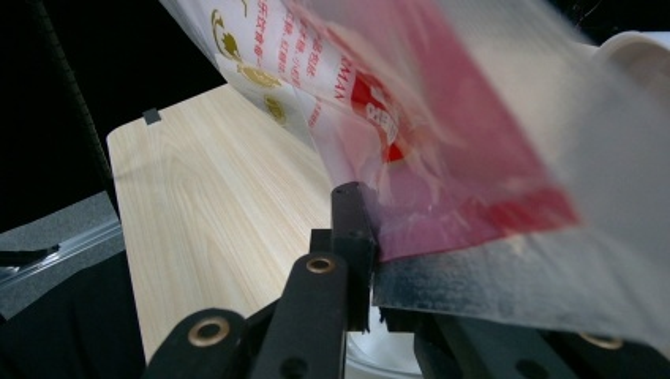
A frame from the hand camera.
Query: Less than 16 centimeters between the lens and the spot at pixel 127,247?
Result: no
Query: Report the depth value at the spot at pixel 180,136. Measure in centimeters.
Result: 44.4 centimeters
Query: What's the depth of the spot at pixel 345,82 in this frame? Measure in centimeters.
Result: 11.8 centimeters
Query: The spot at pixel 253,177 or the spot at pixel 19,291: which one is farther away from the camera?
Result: the spot at pixel 19,291
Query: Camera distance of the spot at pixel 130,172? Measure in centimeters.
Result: 40.1 centimeters
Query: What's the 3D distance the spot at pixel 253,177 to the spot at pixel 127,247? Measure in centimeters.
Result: 13.1 centimeters
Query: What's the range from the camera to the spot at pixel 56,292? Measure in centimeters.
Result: 37.1 centimeters
